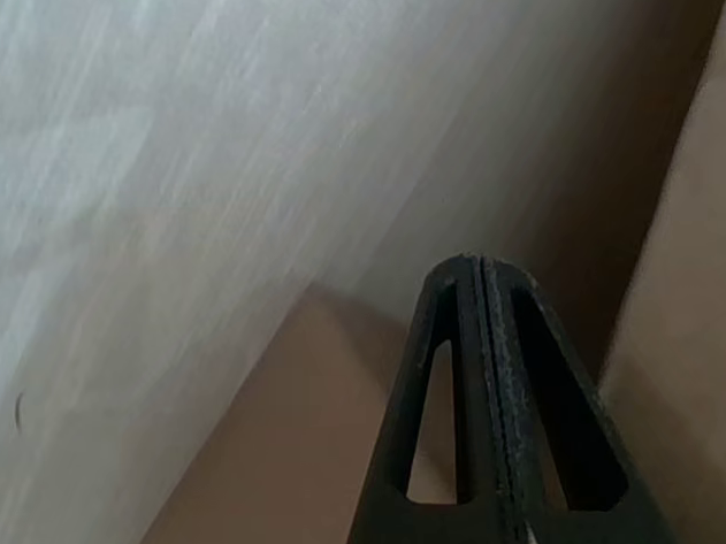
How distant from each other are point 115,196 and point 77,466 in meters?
0.088

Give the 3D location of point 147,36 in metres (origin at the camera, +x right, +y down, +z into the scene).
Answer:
(-0.053, -0.059, 0.194)

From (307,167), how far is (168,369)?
0.244ft

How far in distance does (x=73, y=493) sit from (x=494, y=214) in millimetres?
162

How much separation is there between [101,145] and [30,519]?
0.396 feet

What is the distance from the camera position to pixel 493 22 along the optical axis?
227 mm

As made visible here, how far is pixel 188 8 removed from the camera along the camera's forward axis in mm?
195

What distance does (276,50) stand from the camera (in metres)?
0.207

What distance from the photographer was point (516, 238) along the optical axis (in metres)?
0.256

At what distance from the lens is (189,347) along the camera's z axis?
23.0 centimetres

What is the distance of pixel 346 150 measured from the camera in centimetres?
22.3

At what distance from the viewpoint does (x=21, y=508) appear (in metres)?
0.233

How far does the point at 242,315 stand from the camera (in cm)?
23.2

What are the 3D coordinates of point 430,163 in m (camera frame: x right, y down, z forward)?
(0.021, -0.034, 0.235)

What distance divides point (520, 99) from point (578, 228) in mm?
54

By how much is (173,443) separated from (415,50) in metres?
0.143

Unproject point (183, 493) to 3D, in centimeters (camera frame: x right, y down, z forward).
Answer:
(-5.8, 7.2, 24.5)

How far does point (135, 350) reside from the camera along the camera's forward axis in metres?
0.225
